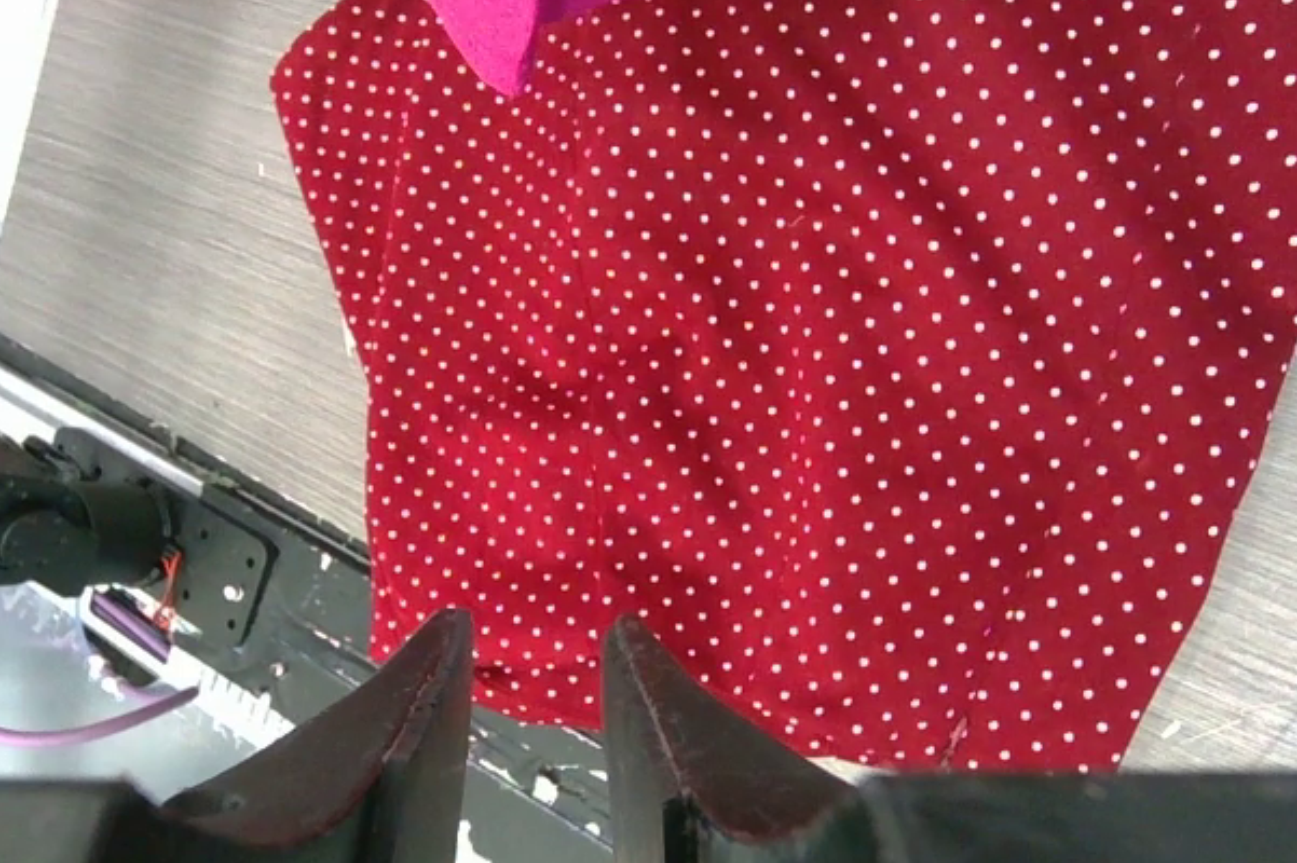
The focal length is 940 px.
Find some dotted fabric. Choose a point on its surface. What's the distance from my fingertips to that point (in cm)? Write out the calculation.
Where the fingertips would meet: at (530, 634), depth ≈ 14.9 cm
Dotted fabric: at (825, 298), depth ≈ 38.8 cm
Ahead = object depth - fingertip depth = 38.8 - 14.9 = 23.9 cm
Right of the fingertips ≈ 11.8 cm
Down from the fingertips ≈ -11.1 cm
Straight-line distance = sqrt(ahead^2 + right^2 + down^2) = sqrt(23.9^2 + 11.8^2 + (-11.1)^2) = 28.9 cm
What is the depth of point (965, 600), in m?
0.366
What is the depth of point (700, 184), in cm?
40.7
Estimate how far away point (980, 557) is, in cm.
36.6
